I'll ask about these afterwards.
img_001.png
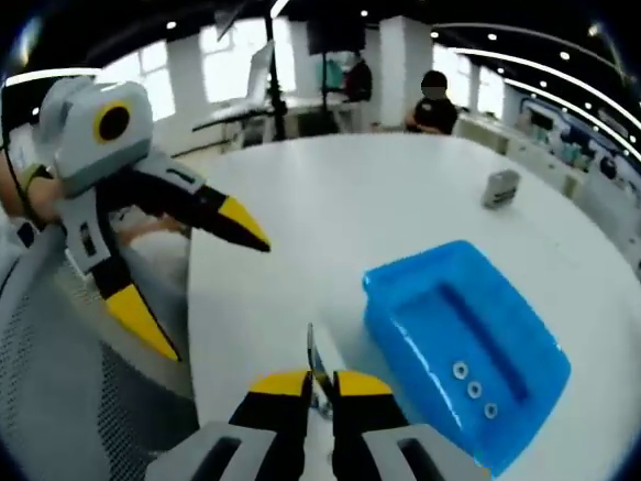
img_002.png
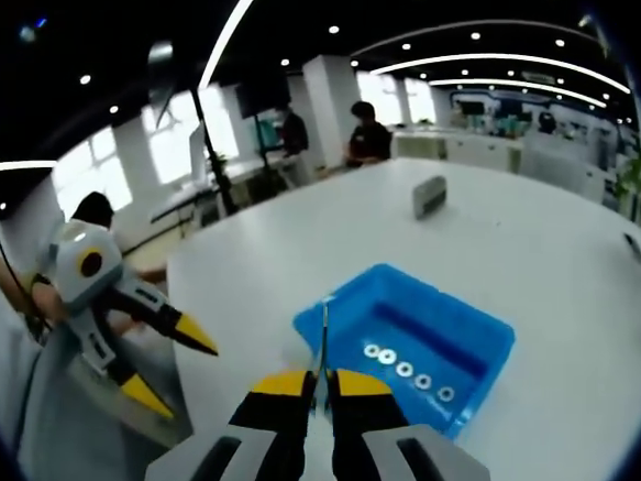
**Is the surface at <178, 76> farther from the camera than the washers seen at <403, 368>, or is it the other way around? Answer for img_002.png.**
surface at <178, 76>

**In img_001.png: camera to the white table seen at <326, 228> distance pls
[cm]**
30.1

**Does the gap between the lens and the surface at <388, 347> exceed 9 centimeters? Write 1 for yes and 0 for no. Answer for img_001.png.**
1

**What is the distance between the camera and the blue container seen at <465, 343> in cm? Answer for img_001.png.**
16.4

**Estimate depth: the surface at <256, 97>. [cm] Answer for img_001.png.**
71.0

